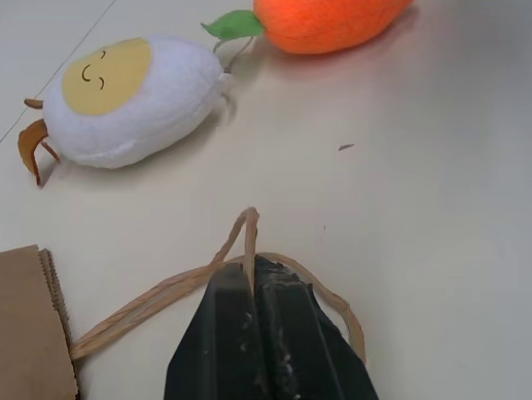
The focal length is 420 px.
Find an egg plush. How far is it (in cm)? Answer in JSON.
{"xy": [132, 98], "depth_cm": 18.3}
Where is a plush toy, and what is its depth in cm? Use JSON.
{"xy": [302, 24], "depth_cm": 20.0}
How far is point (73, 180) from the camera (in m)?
0.219
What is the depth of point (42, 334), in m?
0.148
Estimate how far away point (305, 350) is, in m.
0.063
